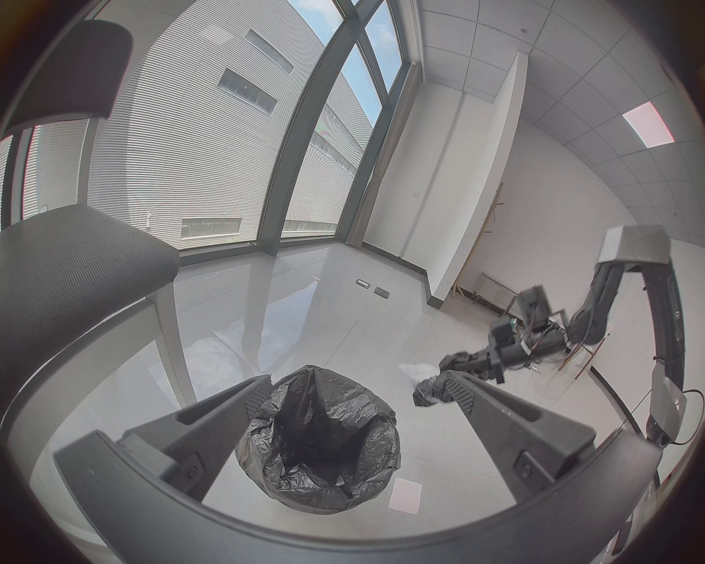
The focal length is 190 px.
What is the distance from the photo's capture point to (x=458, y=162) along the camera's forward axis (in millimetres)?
2158

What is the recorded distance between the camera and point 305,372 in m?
0.32

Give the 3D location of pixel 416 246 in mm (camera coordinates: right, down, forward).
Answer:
(954, -543, 2749)

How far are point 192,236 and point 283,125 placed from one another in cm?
92.7

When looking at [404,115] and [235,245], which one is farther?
[404,115]

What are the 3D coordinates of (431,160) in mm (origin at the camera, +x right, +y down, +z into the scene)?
(1120, -1747, 2300)

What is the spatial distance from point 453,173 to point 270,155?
93.86 inches

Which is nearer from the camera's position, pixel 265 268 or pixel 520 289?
pixel 265 268

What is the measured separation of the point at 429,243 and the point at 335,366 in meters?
2.50

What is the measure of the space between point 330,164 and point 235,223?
3.856ft

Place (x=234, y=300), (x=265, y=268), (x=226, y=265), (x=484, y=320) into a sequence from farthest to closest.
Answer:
(x=484, y=320)
(x=265, y=268)
(x=226, y=265)
(x=234, y=300)

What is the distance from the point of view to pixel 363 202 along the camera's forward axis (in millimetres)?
2508

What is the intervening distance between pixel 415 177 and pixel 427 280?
1.50 metres

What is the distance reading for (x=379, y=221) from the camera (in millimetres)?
2791

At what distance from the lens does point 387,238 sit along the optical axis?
2.85 m

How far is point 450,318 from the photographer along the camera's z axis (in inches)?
60.52

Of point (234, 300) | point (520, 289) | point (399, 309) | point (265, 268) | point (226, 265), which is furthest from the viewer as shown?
point (520, 289)

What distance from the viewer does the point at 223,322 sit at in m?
0.63

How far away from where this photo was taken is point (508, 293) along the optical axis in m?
2.18

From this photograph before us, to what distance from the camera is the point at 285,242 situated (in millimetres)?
1557

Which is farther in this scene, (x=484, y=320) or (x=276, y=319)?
(x=484, y=320)

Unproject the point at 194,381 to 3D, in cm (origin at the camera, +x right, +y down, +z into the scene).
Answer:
(-43.9, 27.4, 39.4)

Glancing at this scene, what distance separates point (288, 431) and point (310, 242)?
1.86 m
